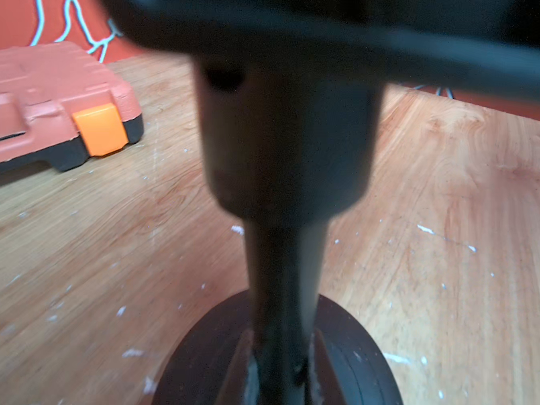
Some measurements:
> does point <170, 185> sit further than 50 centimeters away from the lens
No
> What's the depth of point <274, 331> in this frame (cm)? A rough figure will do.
~6 centimeters
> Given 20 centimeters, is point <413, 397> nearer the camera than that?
Yes
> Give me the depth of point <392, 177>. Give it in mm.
~261 millimeters
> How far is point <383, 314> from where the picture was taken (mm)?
~166 millimeters
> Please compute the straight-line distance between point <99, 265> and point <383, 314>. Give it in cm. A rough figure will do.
~19 centimeters
